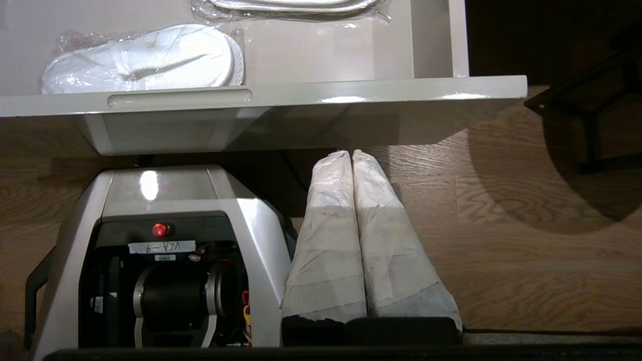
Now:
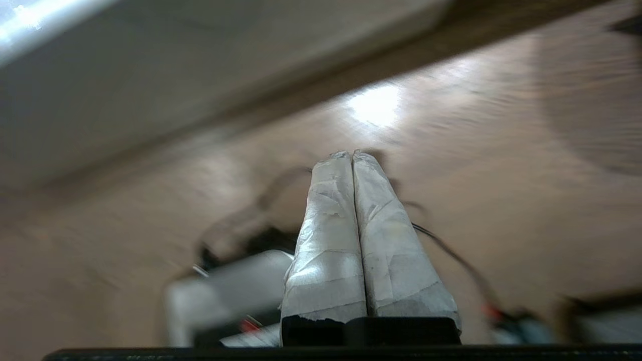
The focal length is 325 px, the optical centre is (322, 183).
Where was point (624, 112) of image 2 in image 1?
[528, 170]
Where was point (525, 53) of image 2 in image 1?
hidden
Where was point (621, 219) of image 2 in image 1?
[514, 260]
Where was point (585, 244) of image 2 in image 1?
[483, 275]
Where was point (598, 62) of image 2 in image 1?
[515, 127]
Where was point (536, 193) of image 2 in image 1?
[452, 217]
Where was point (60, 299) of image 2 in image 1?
out of view
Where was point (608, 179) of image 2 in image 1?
[509, 222]
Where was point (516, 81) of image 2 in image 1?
hidden
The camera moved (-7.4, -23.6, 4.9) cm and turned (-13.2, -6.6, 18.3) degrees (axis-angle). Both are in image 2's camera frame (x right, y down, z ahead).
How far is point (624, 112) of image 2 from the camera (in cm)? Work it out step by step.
In image 1: (528, 170)
Lens distortion: small
Without the rotation = (528, 170) rotated by (13.2, 6.6, -18.3) degrees = (570, 7)
Shift in y = 7 - 112 = -105 px
Pixels from centre = 7 - 183 = -176 px
Depth = (focal length · move down - pixels from centre · move ahead) / shift = (325 · (-23.6) - (-176) · 4.9) / (-105) = (-7670 - (-862.4)) / (-105) = -6807.6 / (-105) = 64.8 cm
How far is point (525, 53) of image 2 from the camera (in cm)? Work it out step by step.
In image 1: hidden, so can't triangulate
Estimated depth ≈ 66.4 cm
